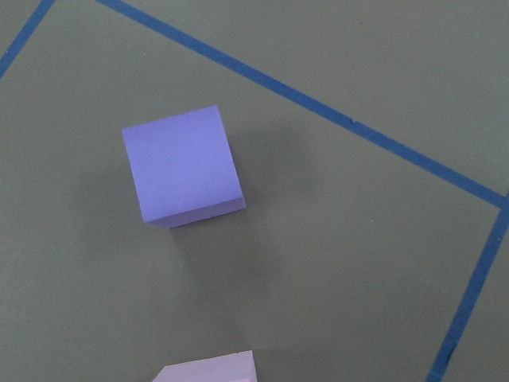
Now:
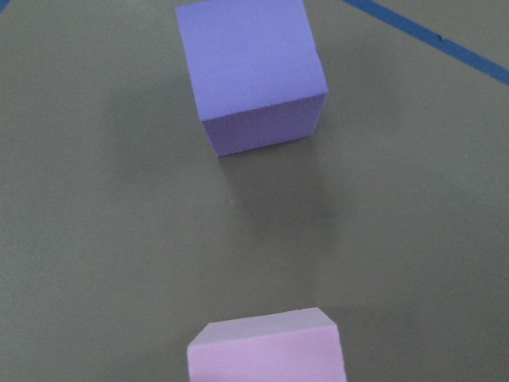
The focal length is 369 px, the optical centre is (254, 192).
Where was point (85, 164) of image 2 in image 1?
[60, 237]
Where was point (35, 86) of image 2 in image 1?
[15, 170]
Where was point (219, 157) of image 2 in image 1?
[170, 229]
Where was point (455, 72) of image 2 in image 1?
[363, 150]
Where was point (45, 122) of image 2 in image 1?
[25, 202]
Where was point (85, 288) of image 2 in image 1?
[63, 341]
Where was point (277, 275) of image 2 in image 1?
[218, 325]
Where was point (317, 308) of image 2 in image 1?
[251, 351]
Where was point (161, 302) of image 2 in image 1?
[125, 350]
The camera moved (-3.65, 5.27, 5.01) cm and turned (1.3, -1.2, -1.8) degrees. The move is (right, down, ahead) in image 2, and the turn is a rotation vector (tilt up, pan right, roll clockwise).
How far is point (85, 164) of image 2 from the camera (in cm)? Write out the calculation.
Match in image 1: (60, 237)
Lens distortion: small
Corrected for the turn = (60, 237) rotated by (-1.3, 1.2, 1.8) degrees = (68, 239)
Parallax in y = 239 − 164 = 75 px
Pixels from centre = 239 − 192 = 47 px
Depth = (focal length × move down − pixels from centre × move ahead) / parallax = (369 × 5.27 − 47 × 5.01) / 75 = (1944.63 − 235.47) / 75 = 1709.16 / 75 = 22.8 cm
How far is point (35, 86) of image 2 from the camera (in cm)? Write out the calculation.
Match in image 1: (15, 170)
Lens distortion: small
Corrected for the turn = (15, 170) rotated by (-1.3, 1.2, 1.8) degrees = (27, 171)
Parallax in y = 171 − 86 = 85 px
Pixels from centre = 171 − 192 = -21 px
Depth = (focal length × move down − pixels from centre × move ahead) / parallax = (369 × 5.27 − (-21) × 5.01) / 85 = (1944.63 − (-105.21)) / 85 = 2049.84 / 85 = 24.1 cm
